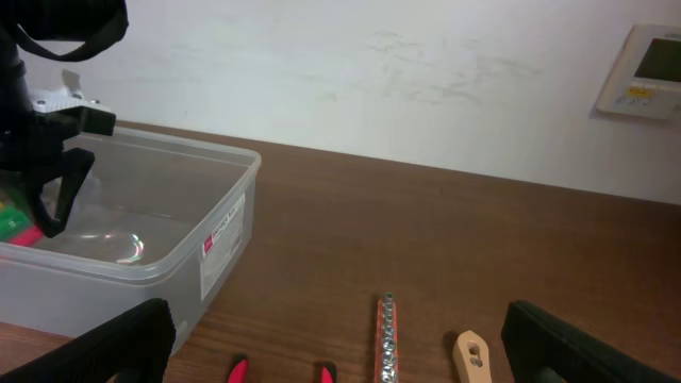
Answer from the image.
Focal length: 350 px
To push the wooden handle aside, should the gripper travel along the left or right part of the frame?
right

Which half of the photo should I crop off to keep the wooden handle, right or left?
left

